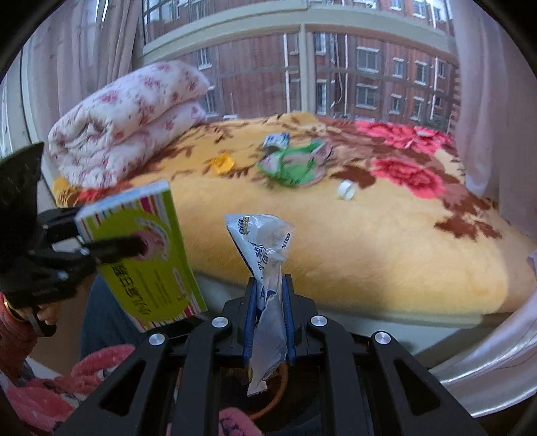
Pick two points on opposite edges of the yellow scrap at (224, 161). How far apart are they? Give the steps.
True size ≈ 4.8 cm
Opposite edges: (214, 170), (231, 157)
Size in the image = √((231 - 214)² + (170 - 157)²) = 21 px
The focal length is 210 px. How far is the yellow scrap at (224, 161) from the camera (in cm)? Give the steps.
Depth = focal length × true size / size in the image = 210 × 4.8 / 21 = 48.0 cm
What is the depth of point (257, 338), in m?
0.097
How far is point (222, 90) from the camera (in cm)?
81.0
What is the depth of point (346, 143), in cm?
53.5
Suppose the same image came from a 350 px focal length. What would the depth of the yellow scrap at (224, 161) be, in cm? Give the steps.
Depth = focal length × true size / size in the image = 350 × 4.8 / 21 = 80.0 cm
